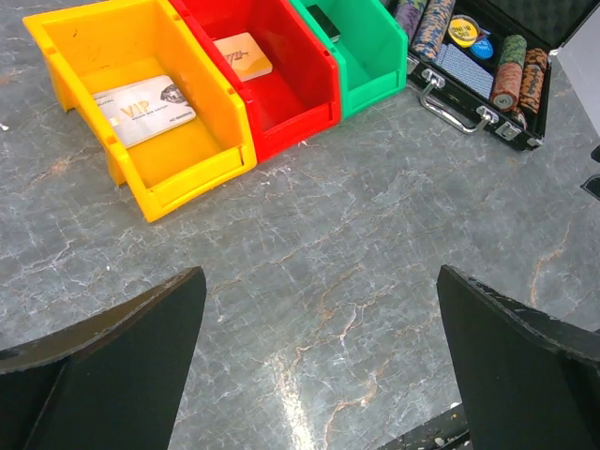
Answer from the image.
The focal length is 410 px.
Should the gripper head left in the camera's view if it wants to get sideways closer to the gold VIP card at 144,107? -> yes
To slide the gold VIP card at 144,107 away from the centre of the photo, which side of it should you push on, right or left? -> right
